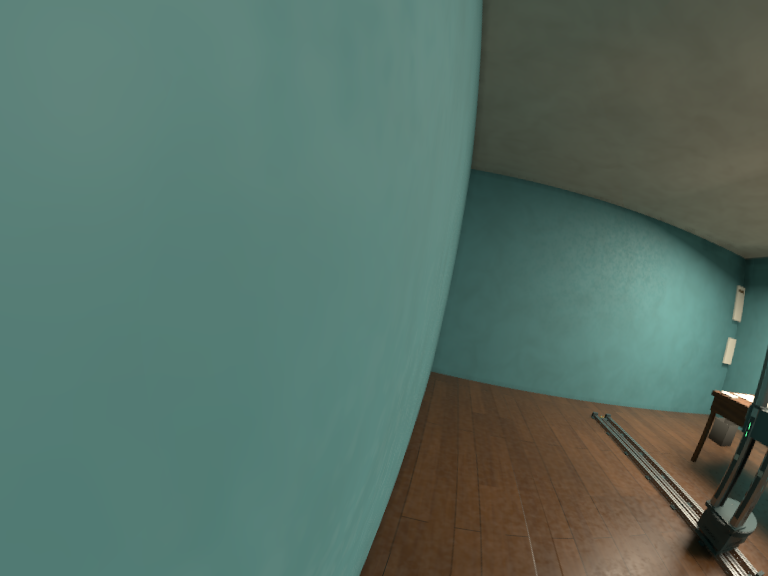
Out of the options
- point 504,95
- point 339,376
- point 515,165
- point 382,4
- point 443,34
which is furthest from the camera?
point 515,165

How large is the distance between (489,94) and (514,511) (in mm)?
2863

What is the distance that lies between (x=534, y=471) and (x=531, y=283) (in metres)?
2.422

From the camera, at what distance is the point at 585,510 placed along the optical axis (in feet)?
4.264

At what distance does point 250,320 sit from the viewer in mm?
76

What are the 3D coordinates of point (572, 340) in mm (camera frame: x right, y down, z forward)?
(2448, 682, 3504)

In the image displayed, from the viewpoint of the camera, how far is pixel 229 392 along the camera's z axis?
0.070 m

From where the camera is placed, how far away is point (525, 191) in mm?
3611

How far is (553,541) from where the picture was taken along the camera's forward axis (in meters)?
1.074

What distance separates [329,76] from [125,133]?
71mm

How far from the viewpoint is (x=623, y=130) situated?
176.2 cm

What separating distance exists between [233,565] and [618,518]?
229.2cm

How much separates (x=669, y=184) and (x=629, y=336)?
2112 mm

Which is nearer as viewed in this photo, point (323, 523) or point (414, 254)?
point (323, 523)

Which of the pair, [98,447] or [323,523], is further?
[323,523]

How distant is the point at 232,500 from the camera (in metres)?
0.074

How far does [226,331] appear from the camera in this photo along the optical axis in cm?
6.7

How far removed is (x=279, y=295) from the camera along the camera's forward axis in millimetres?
88

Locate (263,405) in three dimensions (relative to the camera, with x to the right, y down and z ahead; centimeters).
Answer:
(-3.8, 3.7, 8.8)

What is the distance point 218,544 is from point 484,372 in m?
4.075

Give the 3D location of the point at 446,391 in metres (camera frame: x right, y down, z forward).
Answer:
(0.691, 1.144, 3.273)

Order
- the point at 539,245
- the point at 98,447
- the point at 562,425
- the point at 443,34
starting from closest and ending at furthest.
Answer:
the point at 98,447 → the point at 443,34 → the point at 562,425 → the point at 539,245

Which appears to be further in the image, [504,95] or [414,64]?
[504,95]
